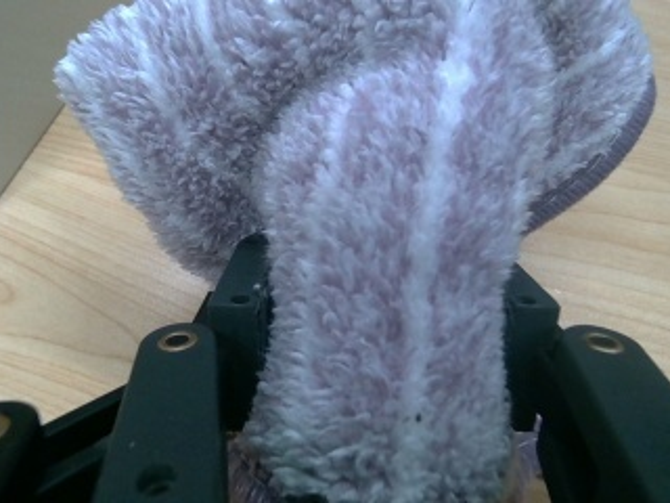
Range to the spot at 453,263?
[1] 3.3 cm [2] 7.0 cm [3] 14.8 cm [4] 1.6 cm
2
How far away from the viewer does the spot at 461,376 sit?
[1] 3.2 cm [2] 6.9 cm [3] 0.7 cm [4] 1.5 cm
2
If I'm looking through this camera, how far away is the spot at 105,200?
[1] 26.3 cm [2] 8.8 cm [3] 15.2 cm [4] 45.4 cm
3
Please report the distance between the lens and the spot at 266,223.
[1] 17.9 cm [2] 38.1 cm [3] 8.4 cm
3
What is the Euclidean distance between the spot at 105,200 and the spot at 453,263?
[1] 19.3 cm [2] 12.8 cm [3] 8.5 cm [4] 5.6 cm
2
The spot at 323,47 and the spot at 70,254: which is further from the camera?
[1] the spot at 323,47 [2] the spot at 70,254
2
